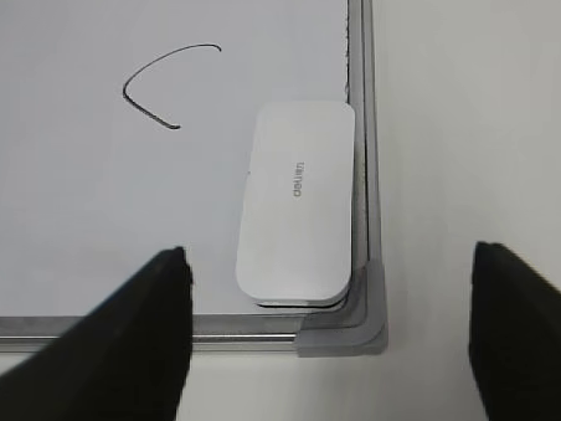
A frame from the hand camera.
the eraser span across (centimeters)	6.3
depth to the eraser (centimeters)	34.9
